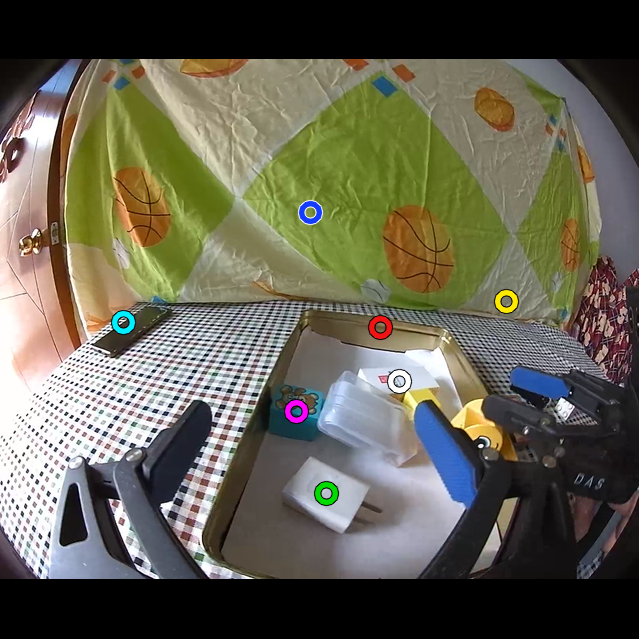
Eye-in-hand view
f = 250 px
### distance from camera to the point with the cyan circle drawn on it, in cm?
34.6

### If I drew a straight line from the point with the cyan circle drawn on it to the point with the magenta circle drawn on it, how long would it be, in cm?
37.9

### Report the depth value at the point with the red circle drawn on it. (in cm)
30.9

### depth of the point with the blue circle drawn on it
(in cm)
35.9

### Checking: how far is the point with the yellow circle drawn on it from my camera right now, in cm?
44.0

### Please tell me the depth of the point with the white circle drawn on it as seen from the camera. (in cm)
22.5

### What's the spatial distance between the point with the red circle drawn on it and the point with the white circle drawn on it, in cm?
10.0

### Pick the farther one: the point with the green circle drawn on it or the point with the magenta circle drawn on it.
point with the magenta circle drawn on it

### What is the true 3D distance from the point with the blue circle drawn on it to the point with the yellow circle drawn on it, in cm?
48.3

